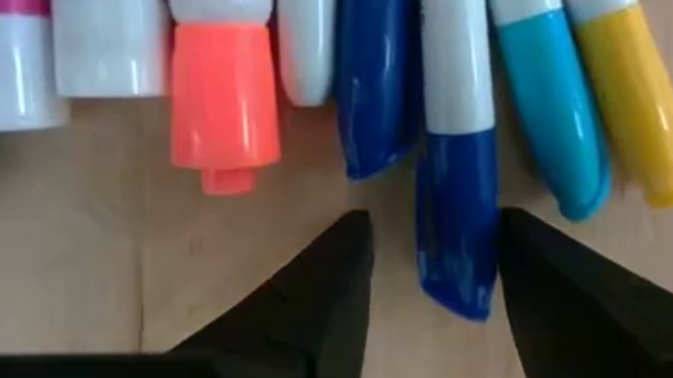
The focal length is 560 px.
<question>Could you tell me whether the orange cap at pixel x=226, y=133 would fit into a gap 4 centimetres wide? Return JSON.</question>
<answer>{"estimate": true}</answer>
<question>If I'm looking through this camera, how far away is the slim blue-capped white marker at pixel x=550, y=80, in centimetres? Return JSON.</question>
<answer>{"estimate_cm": 9.8}</answer>
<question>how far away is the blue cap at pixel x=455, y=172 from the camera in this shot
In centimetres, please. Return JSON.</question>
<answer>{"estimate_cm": 9.6}</answer>
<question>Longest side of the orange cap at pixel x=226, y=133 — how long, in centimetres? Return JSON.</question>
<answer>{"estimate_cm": 2.8}</answer>
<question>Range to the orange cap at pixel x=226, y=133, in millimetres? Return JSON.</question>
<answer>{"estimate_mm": 88}</answer>
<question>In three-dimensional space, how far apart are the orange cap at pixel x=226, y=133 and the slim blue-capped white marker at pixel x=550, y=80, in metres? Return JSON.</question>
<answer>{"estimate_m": 0.056}</answer>
